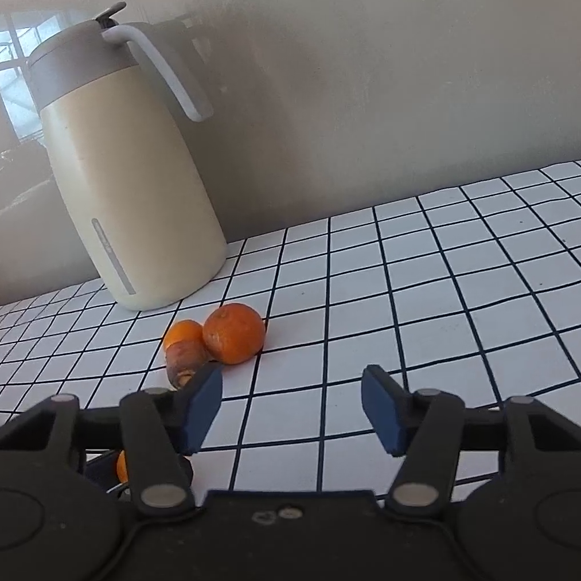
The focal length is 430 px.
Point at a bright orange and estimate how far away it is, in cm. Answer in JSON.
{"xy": [185, 329], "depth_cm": 29.5}
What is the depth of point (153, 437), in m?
0.07
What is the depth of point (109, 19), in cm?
31.0
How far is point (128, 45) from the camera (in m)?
0.35
